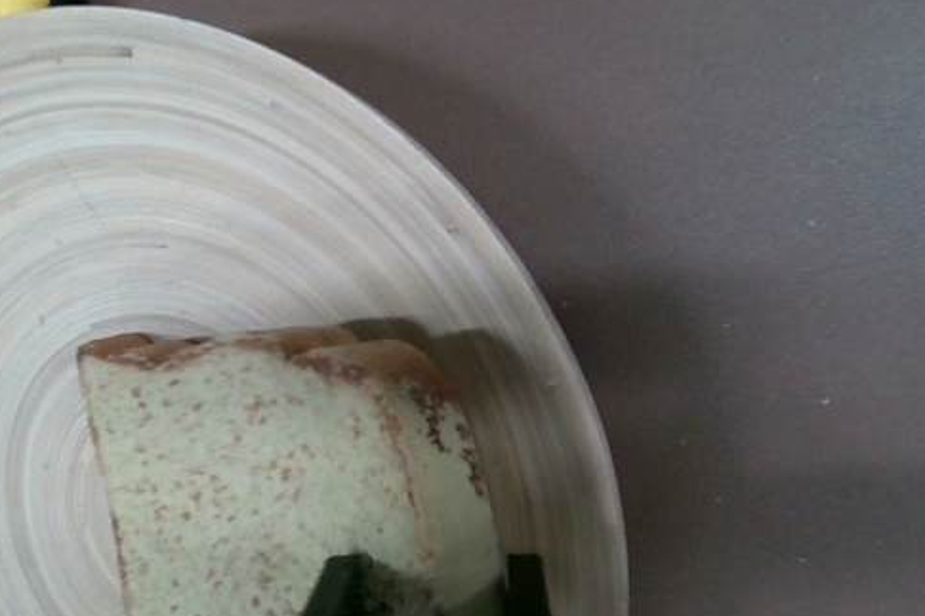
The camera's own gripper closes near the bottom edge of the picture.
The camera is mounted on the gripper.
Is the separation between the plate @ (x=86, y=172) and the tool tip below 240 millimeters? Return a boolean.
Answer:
True
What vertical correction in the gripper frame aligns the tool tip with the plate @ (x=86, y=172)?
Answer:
99 millimeters up
